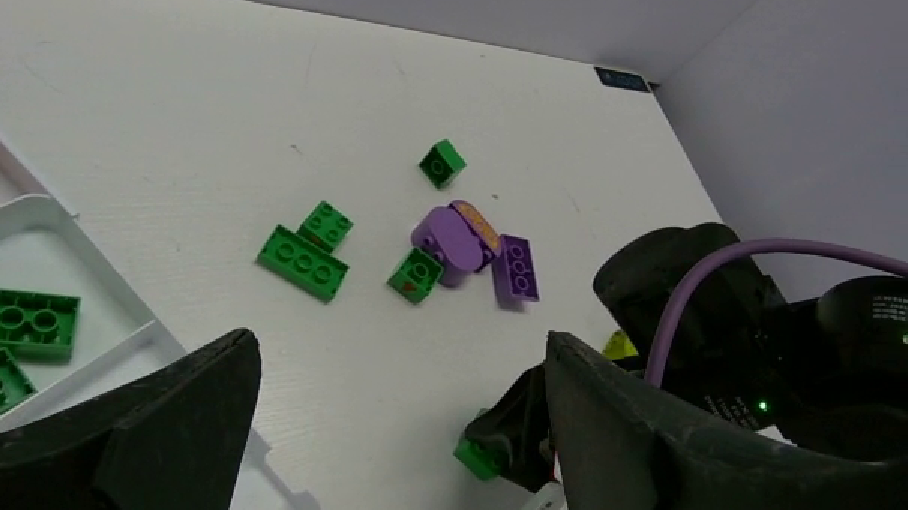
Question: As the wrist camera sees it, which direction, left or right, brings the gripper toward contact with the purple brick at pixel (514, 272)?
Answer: Right.

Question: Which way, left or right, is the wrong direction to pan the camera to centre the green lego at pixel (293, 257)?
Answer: Right.

